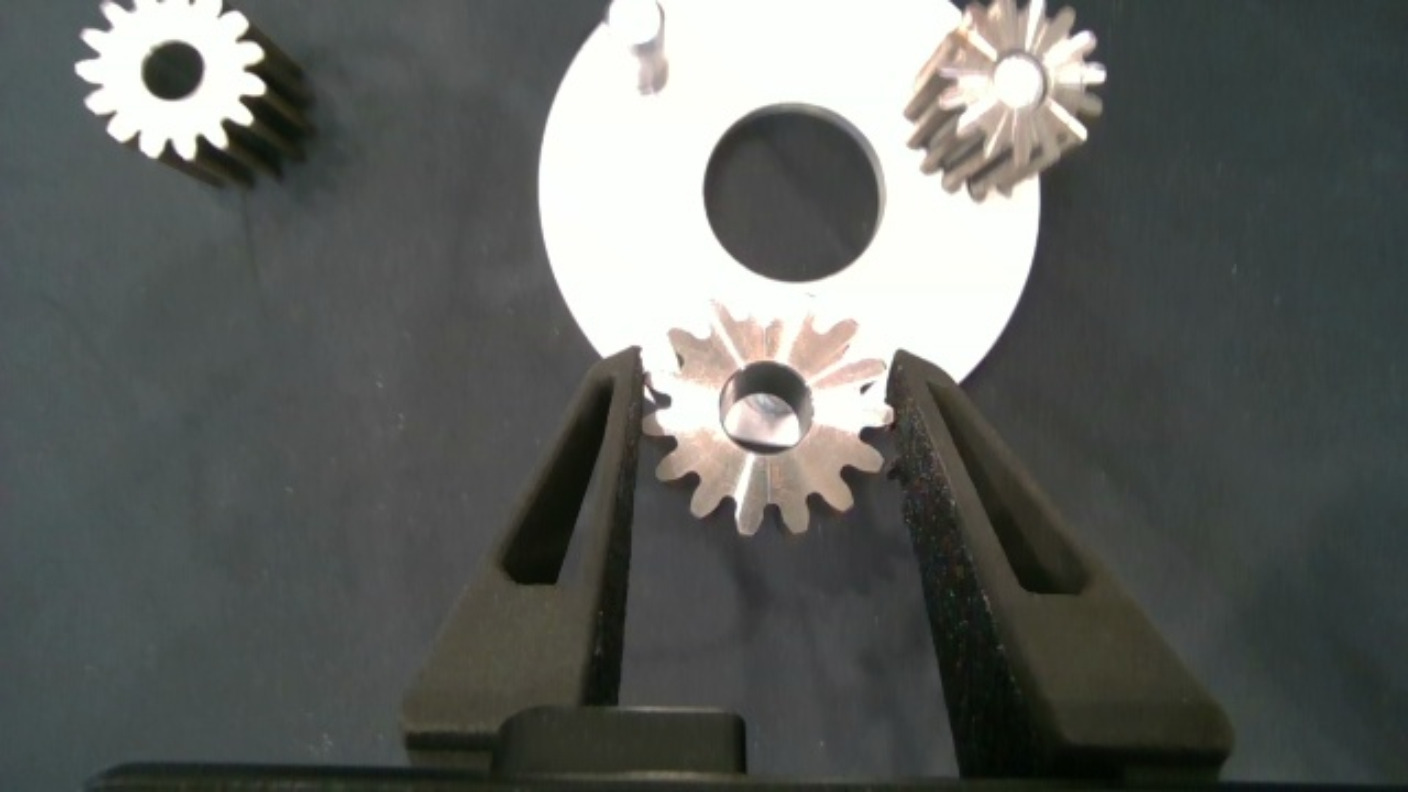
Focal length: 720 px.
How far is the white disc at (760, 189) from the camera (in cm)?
19.3
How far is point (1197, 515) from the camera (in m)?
0.204
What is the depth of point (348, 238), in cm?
19.0
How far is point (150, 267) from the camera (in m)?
0.187
